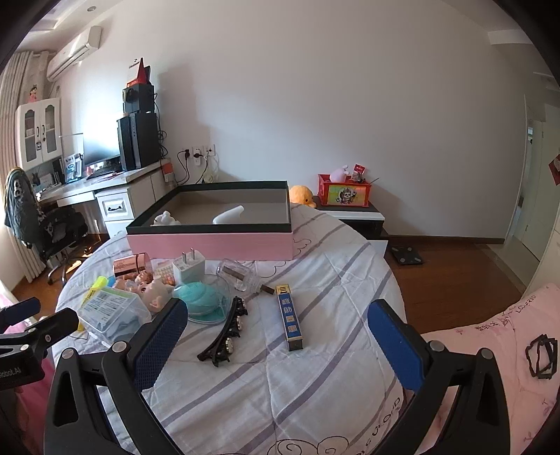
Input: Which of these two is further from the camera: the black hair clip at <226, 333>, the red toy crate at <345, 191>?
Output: the red toy crate
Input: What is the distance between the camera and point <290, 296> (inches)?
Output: 9.1in
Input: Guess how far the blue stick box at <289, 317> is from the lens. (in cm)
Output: 20.5cm
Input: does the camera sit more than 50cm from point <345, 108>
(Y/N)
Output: Y
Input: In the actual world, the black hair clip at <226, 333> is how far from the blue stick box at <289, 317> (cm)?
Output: 6.5cm
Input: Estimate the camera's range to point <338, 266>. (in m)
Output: 0.300m
